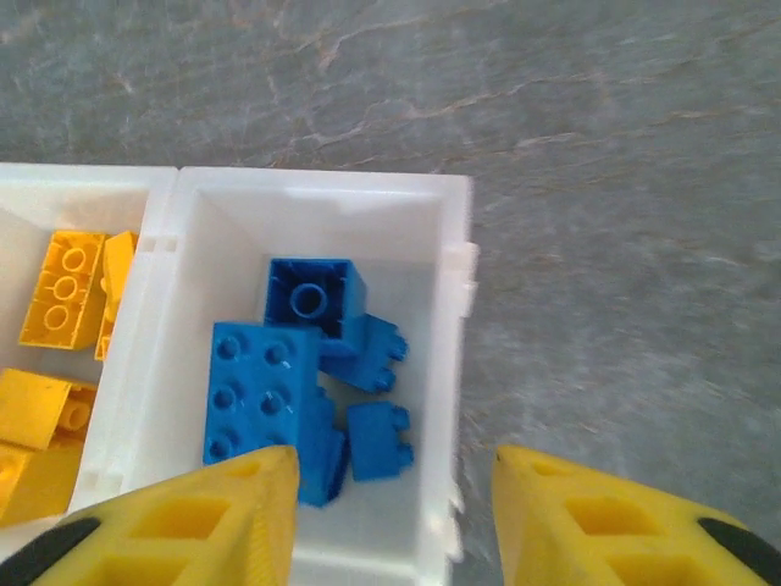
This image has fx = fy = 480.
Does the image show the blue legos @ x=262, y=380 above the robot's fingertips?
Yep.
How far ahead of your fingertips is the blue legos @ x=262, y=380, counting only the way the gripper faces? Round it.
About 6 cm along the axis.
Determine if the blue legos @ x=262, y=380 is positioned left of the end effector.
yep
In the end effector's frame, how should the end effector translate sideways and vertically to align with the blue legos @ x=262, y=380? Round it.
Go 4 cm to the left and 2 cm down.
